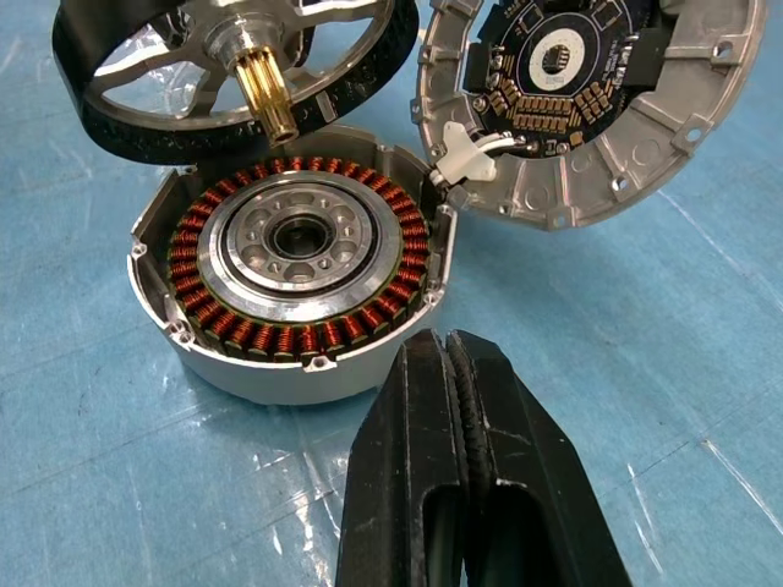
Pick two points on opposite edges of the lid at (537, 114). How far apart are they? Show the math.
Real size ≈ 8.3 cm
Edge pixels: (412, 114), (724, 114)
Size in pixels = 724 - 412 = 312 px
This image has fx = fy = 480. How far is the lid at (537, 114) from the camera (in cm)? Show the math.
Distance = focal length × real size / size in pixels = 480 × 8.3 / 312 = 12.8 cm
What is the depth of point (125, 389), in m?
0.149
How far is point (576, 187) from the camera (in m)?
0.121
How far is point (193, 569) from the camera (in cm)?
12.3
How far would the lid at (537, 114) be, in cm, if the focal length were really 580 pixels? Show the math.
Distance = focal length × real size / size in pixels = 580 × 8.3 / 312 = 15.4 cm
